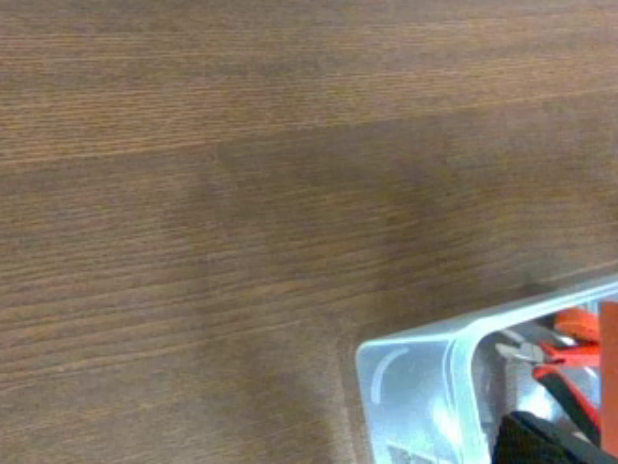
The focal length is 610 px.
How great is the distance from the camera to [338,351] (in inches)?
13.53

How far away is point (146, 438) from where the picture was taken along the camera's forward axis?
28.8cm

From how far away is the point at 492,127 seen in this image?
421 mm

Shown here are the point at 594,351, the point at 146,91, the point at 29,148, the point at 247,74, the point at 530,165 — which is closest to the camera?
the point at 29,148

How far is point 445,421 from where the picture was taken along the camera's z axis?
270mm

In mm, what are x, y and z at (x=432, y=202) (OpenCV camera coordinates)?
(73, -18, 389)

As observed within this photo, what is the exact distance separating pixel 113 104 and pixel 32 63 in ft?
0.15

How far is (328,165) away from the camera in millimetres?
358

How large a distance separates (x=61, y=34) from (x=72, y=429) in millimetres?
195

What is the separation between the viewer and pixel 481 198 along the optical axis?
0.41 metres

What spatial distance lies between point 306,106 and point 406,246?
0.10 meters

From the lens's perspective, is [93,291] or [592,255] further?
[592,255]

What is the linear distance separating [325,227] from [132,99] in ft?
0.42

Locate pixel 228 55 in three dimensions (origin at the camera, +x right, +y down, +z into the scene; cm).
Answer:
(-4.5, -9.8, 33.9)

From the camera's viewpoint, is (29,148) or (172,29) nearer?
(29,148)

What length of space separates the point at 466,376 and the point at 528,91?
25.1 centimetres

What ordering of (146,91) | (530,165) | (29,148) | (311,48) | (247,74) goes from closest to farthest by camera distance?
(29,148) < (146,91) < (247,74) < (311,48) < (530,165)

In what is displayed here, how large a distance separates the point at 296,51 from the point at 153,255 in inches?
5.83

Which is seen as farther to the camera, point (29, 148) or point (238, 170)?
point (238, 170)

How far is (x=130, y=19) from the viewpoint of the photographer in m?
0.32

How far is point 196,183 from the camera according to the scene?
319 mm

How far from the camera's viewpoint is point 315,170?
0.35 metres

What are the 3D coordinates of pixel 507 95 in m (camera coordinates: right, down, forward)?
(0.129, -0.091, 0.431)
